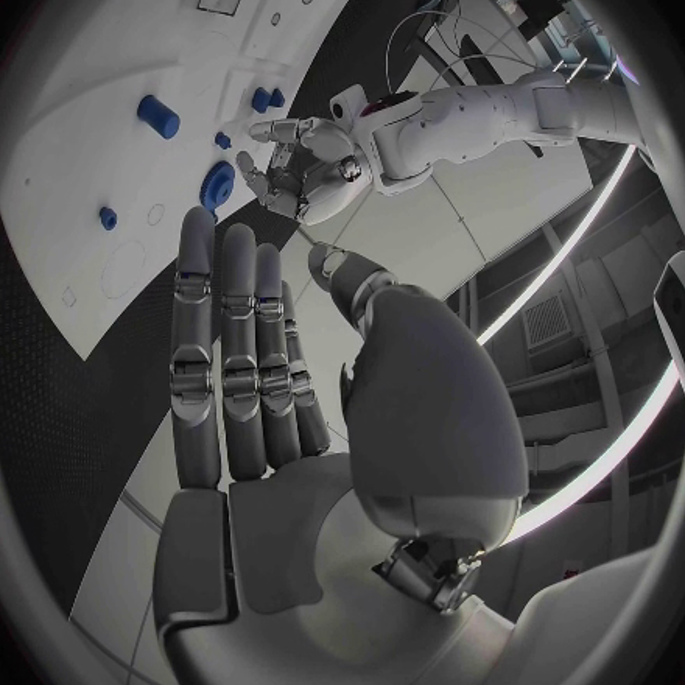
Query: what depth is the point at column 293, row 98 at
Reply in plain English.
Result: The camera sees the point at column 293, row 98 at a depth of 0.240 metres.
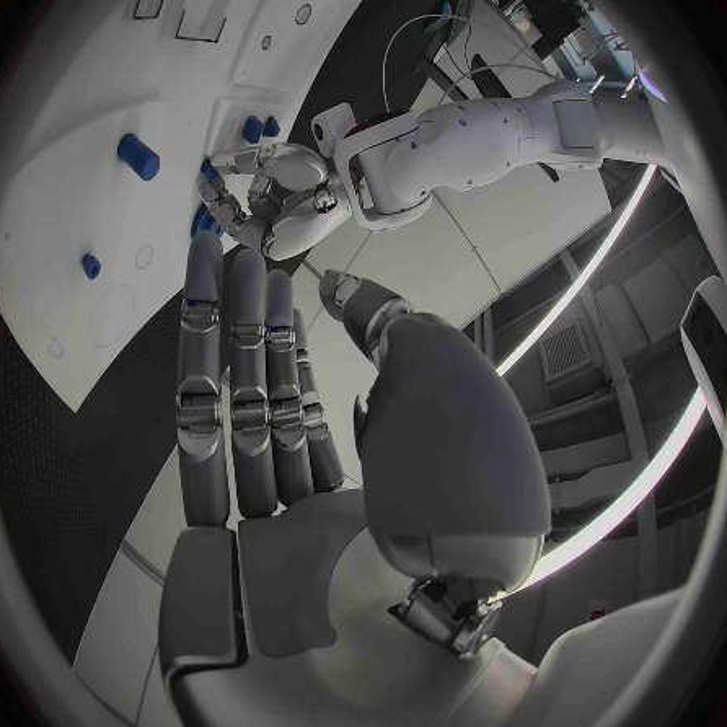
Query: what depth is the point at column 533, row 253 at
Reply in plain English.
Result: The camera sees the point at column 533, row 253 at a depth of 1.030 metres.
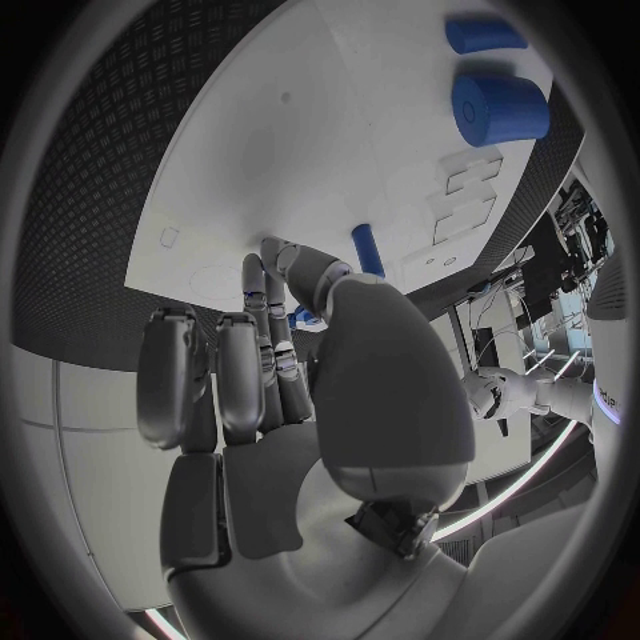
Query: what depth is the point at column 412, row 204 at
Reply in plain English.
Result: The camera sees the point at column 412, row 204 at a depth of 0.129 metres.
